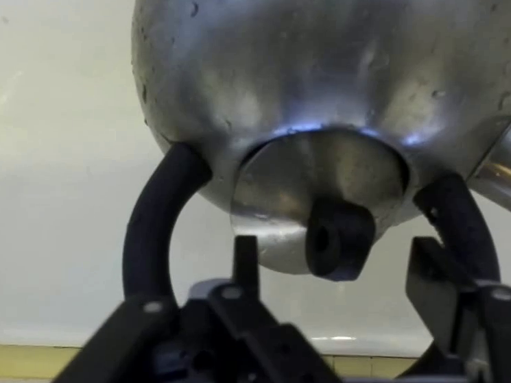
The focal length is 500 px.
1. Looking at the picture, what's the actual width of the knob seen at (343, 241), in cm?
2.0 cm
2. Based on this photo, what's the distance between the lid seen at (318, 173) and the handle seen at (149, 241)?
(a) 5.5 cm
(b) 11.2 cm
(a)
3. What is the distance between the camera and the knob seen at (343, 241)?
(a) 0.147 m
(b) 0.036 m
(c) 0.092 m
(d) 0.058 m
(a)
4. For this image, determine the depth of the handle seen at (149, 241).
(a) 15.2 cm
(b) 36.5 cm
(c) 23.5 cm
(a)
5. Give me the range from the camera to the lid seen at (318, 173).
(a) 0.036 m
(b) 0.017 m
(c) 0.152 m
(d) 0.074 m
(c)
